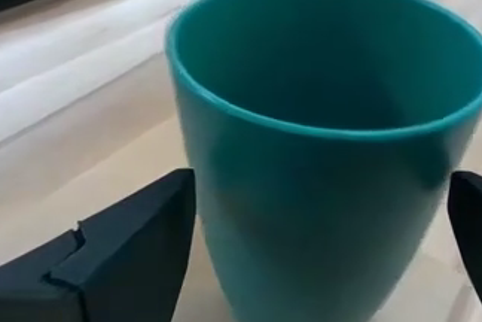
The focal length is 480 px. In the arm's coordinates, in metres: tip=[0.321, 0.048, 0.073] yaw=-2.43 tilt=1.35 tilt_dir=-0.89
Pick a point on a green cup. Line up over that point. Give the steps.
Green cup: pixel (333, 73)
Going straight down, the gripper lands at: (299, 312)
Offset right in the picture ≈ 0.007 m
Offset up in the picture ≈ 0.052 m
Picture right, in the arm's axes = (cos(yaw), sin(yaw)) = (cos(-2.43), sin(-2.43)) = (-0.757, -0.653)
Picture up, in the arm's axes = (-sin(yaw), cos(yaw)) = (0.653, -0.757)
Move = offset right * picture right + offset up * picture up = 0.007 * (-0.757, -0.653) + 0.052 * (0.653, -0.757) = (0.029, -0.044) m
Goal = tip + move = (0.321, 0.048) + (0.029, -0.044) = (0.350, 0.004) m
Distance to move = sqrt(0.029^2 + (-0.044)^2) = 0.053 m
Already lined up (within 0.02 m)? 0.053 >= 0.02, so no
